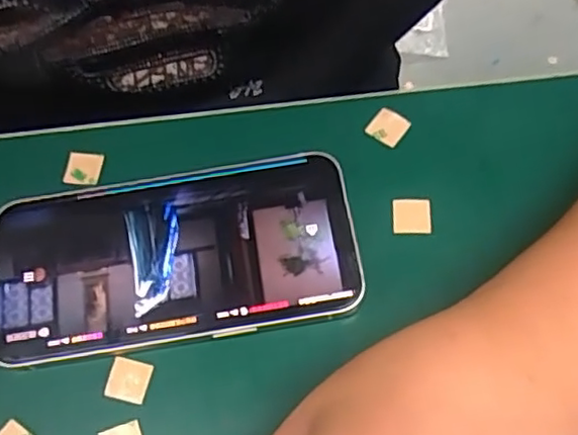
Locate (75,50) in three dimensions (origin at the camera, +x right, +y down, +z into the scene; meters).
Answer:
(-0.096, -0.075, 0.289)

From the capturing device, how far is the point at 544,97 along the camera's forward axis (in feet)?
0.940

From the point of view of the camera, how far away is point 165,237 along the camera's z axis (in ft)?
0.840

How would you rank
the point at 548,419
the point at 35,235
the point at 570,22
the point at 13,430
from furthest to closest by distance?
the point at 570,22
the point at 35,235
the point at 13,430
the point at 548,419

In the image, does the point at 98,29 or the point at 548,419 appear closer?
the point at 548,419

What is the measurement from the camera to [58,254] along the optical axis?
255 mm

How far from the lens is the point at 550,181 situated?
0.253m

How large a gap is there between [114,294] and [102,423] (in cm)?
4.8

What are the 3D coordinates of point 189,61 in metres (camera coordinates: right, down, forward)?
(-0.047, -0.074, 0.305)

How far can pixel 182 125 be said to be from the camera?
0.962ft

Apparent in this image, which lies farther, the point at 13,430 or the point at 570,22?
the point at 570,22

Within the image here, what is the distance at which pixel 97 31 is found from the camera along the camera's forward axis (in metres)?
0.285

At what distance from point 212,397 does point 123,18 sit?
167 mm

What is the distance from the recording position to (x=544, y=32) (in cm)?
127.9

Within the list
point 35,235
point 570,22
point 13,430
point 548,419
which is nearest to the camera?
point 548,419

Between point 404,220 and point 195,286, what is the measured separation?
0.296 feet

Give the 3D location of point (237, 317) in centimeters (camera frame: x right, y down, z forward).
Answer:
(-2.0, 3.8, 24.1)

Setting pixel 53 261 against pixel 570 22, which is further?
pixel 570 22

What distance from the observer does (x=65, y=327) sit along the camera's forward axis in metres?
0.243

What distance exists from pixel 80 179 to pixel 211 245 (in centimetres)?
7.2

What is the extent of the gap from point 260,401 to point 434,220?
0.334ft

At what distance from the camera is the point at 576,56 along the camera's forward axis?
48.59 inches

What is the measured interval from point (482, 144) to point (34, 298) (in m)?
0.197
